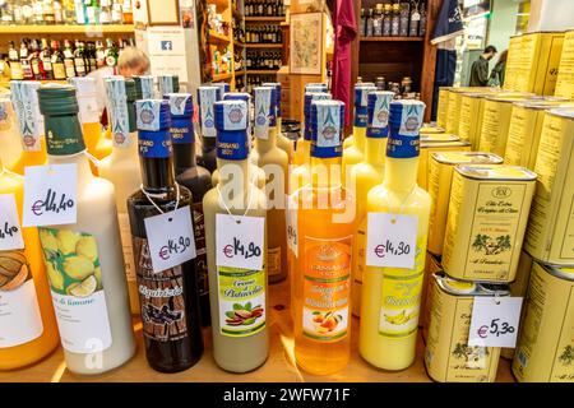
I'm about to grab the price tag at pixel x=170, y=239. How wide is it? Close to 1.9 inches.
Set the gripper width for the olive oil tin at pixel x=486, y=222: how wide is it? roughly 3.0 inches
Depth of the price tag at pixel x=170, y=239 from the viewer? The depth is 23.4 inches.
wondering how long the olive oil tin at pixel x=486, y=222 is 4.6 inches end to end.
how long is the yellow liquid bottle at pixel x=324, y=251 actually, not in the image Roughly 11.1 inches.
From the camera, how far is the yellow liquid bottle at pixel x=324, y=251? About 23.8 inches from the camera.
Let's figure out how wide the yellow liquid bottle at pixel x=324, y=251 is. Approximately 2.1 inches.
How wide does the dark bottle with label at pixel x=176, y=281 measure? About 2.4 inches.
